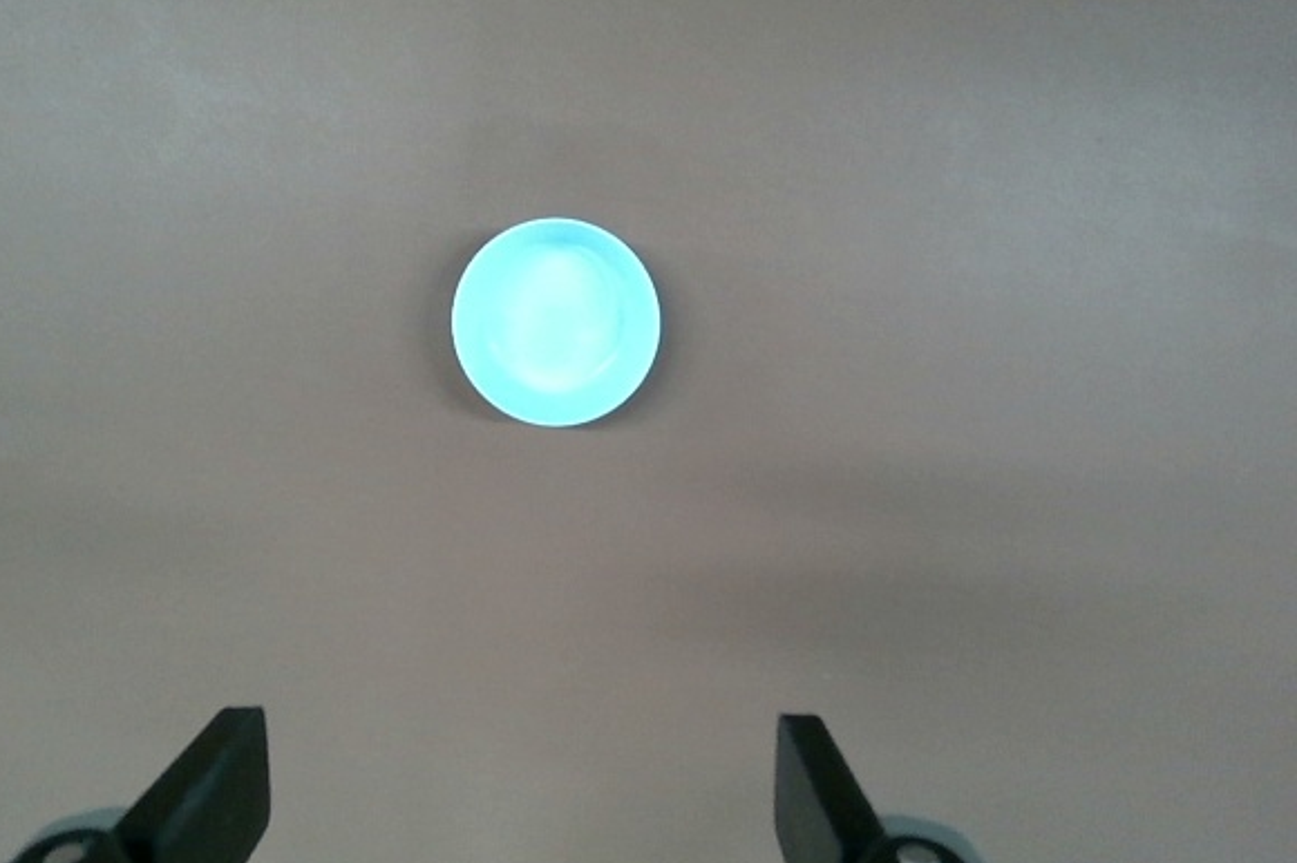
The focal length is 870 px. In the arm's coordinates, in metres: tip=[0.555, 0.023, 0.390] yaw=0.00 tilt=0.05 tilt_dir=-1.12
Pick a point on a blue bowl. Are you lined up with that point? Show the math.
Blue bowl: pixel (553, 307)
Spot straight below the gripper: (549, 420)
Error right in the picture ≈ 0.003 m
Error up in the picture ≈ 0.066 m
Picture right, in the arm's axes = (cos(yaw), sin(yaw)) = (cos(0.00), sin(0.00)) = (1.000, 0.000)
Picture up, in the arm's axes = (-sin(yaw), cos(yaw)) = (0.000, 1.000)
Move = error right × picture right + error up × picture up = 0.003 × (1.000, 0.000) + 0.066 × (0.000, 1.000) = (0.003, 0.066) m
Goal = tip + move = (0.555, 0.023) + (0.003, 0.066) = (0.558, 0.089) m
Distance to move = √(0.003² + 0.066²) = 0.066 m
Lined up (within 0.02 m)? 0.066 ≥ 0.02, so no
